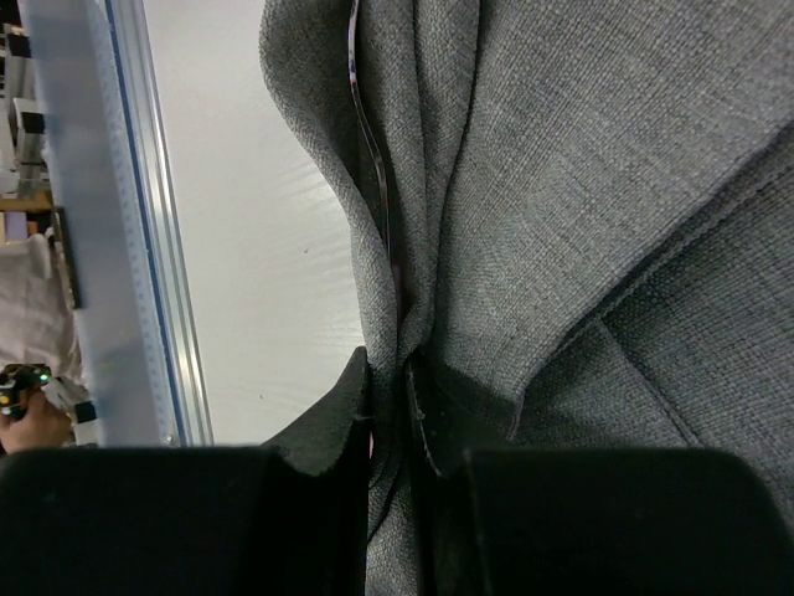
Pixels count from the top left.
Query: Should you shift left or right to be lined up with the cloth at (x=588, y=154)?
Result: right
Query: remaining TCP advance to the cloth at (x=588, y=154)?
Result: 0.008 m
